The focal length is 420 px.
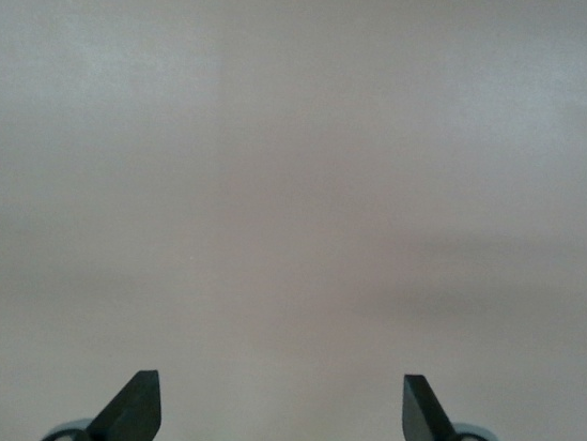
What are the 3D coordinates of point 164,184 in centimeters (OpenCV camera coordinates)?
(-17.7, -4.9, 57.8)

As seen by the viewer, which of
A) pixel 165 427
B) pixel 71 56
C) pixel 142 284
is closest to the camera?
pixel 71 56

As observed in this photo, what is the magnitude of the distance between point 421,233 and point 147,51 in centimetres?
44.3

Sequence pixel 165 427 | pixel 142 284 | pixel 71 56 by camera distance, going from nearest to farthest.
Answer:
pixel 71 56
pixel 142 284
pixel 165 427

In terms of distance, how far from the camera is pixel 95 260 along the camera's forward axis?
60.2cm

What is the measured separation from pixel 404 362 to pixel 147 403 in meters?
0.561

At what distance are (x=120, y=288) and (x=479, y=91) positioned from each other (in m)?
0.574

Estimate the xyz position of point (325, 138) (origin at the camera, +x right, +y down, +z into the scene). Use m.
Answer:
(0.044, -0.110, 0.561)

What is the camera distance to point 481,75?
0.540m

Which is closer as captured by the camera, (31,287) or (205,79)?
(205,79)

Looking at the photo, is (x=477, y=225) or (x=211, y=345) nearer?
(x=477, y=225)

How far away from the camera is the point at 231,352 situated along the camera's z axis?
630mm

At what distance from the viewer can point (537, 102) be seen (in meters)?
0.546

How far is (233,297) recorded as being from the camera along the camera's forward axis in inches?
24.06

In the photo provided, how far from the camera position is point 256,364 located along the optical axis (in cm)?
63.4

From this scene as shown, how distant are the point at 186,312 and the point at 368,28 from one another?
467 mm

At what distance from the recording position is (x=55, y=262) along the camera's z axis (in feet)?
1.979

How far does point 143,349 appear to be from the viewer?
2.067 feet

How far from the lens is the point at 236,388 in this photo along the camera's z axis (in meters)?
0.642

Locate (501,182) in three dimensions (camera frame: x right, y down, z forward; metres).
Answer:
(0.294, -0.053, 0.570)

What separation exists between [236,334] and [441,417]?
53.9 centimetres

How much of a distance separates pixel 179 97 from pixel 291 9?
0.184m
